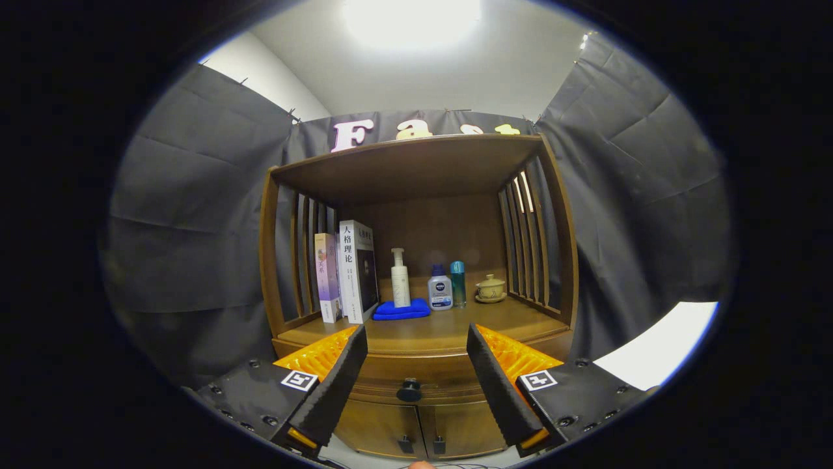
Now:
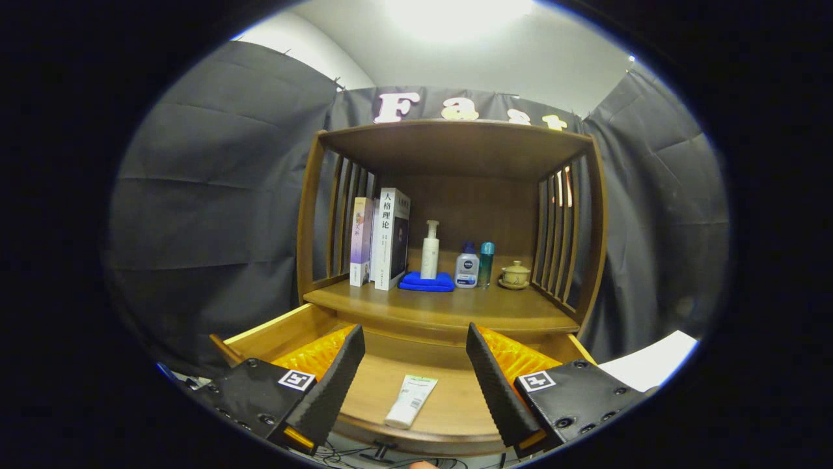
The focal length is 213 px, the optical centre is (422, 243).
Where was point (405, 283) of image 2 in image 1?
[379, 314]
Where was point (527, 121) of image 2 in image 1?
[479, 133]
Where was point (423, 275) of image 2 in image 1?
[396, 303]
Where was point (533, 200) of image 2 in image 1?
[495, 212]
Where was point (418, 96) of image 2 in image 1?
[372, 123]
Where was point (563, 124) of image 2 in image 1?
[516, 131]
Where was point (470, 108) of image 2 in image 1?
[424, 129]
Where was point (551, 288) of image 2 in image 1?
[530, 294]
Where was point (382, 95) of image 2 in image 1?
[337, 125]
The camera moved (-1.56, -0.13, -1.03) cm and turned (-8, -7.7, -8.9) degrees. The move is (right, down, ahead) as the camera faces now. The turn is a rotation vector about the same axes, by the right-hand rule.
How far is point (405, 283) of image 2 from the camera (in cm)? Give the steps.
In image 1: (379, 314)
Lens distortion: too large to triangulate
Estimated depth ≈ 51.3 cm
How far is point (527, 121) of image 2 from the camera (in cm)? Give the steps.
In image 1: (479, 133)
Lens distortion: too large to triangulate
Estimated depth ≈ 138.3 cm
